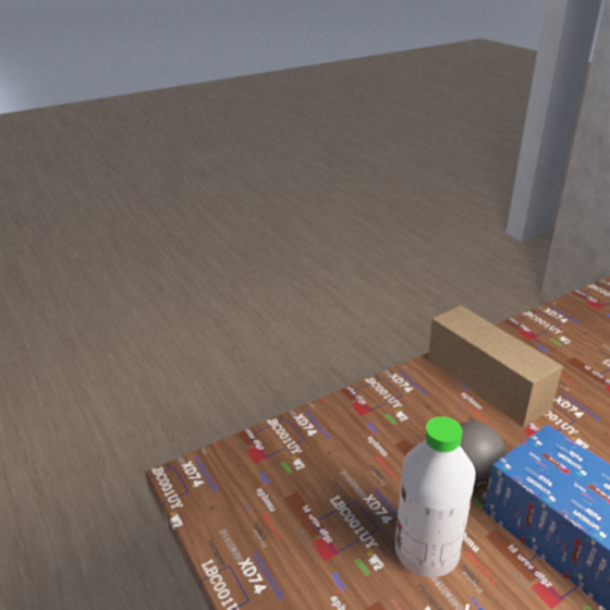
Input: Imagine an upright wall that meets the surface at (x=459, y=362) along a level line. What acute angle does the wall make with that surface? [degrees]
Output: 0
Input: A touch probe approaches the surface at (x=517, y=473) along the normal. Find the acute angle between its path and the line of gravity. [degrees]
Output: 1
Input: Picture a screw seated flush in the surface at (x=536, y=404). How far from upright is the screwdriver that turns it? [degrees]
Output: 90
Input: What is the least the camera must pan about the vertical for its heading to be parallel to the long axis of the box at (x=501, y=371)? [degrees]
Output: 34
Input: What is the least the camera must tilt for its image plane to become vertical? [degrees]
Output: 33
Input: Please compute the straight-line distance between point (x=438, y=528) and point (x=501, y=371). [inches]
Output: 10.5
